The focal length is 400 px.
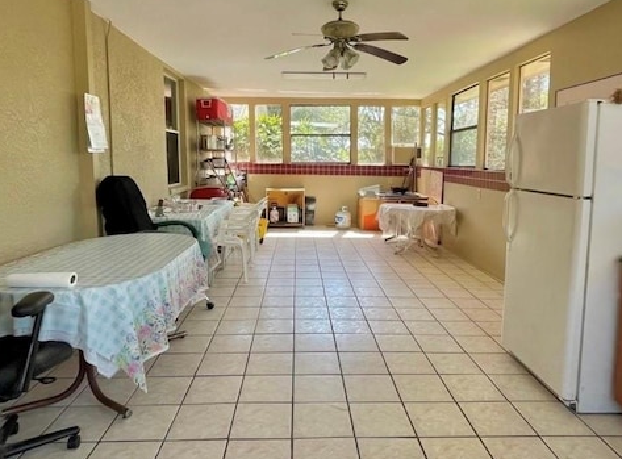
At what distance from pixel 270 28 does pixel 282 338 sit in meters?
2.67

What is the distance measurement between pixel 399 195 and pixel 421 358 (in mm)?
4564

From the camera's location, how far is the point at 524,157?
247cm

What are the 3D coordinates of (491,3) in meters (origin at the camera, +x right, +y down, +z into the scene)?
(1.36, -1.71, 2.82)

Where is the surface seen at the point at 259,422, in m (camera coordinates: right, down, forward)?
(-0.25, 0.97, 2.08)

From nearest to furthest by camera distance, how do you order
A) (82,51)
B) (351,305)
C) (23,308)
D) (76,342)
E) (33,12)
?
(23,308) < (76,342) < (33,12) < (82,51) < (351,305)

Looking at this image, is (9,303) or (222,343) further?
(222,343)

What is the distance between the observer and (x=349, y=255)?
5.55m

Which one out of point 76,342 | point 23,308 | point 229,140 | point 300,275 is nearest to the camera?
point 23,308

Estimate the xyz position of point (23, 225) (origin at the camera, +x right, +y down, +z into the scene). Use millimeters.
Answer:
(-1821, -33, 2564)

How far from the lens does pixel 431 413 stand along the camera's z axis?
84.5 inches

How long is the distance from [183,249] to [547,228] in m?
2.24

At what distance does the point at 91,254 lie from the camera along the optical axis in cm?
249

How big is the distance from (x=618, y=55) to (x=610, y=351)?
2.09 metres

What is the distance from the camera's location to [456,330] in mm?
3137

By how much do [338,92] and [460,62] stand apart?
2722 mm

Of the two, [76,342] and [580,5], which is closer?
[76,342]

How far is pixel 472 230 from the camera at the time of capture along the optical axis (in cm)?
510

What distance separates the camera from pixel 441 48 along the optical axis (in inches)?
158

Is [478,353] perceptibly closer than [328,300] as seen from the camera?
Yes

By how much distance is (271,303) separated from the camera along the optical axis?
374cm

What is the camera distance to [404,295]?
3.94 metres

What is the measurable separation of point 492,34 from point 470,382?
308 centimetres
